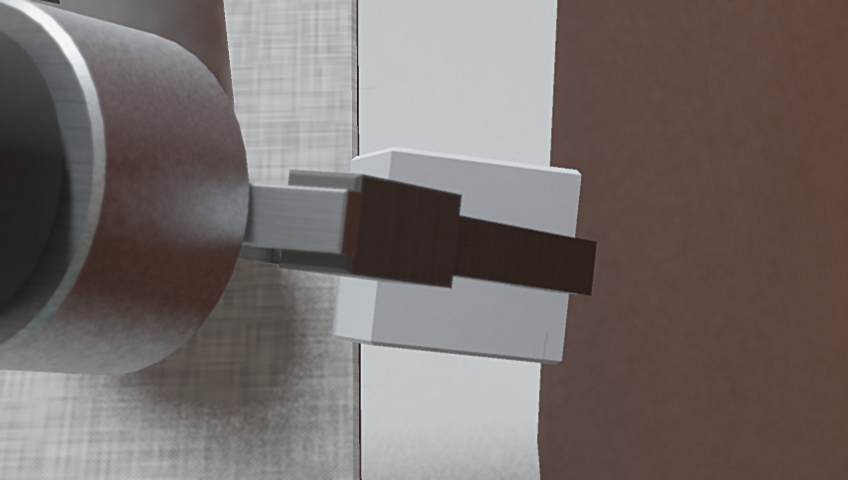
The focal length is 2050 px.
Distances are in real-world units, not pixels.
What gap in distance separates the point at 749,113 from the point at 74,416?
25.3cm

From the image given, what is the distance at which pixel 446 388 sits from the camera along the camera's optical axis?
1578mm

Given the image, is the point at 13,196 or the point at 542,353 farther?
the point at 542,353

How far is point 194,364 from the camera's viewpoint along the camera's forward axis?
2.287 ft

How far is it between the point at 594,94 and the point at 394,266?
2.027ft

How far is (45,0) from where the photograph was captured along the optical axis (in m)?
0.642

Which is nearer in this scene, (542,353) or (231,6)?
(542,353)

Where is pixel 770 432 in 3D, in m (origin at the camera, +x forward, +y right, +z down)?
(0.550, 0.093, 0.052)

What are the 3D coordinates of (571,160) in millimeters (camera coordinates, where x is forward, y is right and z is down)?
(1164, 84, -45)

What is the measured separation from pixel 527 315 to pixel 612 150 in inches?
17.11

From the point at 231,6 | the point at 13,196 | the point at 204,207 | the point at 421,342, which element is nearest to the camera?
the point at 13,196

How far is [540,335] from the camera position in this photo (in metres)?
0.513

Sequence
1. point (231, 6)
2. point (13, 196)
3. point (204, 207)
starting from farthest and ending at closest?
point (231, 6) → point (204, 207) → point (13, 196)

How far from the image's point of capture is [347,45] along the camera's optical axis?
31.94 inches

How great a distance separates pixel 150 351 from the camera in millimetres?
405

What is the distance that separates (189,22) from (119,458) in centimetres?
14.4

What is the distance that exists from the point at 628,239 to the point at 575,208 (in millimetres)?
370

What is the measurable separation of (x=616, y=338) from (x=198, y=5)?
1.128ft

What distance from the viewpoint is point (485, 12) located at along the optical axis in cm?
189.0

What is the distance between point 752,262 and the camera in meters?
0.571

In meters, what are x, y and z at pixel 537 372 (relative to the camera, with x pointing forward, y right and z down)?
(1.588, 0.088, 0.103)

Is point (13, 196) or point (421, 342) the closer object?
point (13, 196)

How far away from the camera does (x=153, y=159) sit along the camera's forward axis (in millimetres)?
380
